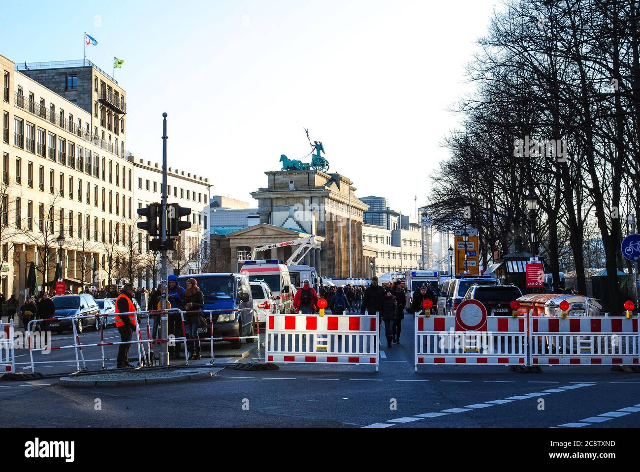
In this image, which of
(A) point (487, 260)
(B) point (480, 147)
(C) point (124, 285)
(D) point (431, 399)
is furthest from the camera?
(A) point (487, 260)

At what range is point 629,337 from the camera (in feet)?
56.4

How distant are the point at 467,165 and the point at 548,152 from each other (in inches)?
294

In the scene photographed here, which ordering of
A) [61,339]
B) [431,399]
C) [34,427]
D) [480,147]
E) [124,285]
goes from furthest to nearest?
[480,147]
[61,339]
[124,285]
[431,399]
[34,427]

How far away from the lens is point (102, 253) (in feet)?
260

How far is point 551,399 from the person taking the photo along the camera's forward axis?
1223 cm

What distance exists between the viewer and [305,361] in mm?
17594

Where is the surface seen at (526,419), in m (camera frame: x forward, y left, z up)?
(10.18, -2.39, -2.13)

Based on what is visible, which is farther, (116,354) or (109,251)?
(109,251)

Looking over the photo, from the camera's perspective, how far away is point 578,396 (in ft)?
41.7

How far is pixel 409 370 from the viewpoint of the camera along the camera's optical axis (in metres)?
17.2

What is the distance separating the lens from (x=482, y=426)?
965 centimetres

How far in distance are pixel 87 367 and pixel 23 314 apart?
17254 mm

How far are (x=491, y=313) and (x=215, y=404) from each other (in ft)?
51.6

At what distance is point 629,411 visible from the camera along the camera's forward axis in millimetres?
10922

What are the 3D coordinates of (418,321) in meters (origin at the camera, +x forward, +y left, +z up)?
(17.17, -1.92, -1.67)

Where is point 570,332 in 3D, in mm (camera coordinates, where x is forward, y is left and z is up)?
(17234, -4912, -1894)

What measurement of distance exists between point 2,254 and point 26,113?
11585 millimetres

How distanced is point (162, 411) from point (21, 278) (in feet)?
177

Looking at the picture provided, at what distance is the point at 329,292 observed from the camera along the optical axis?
5284 cm

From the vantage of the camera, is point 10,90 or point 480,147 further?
point 10,90

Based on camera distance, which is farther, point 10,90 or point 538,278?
point 10,90
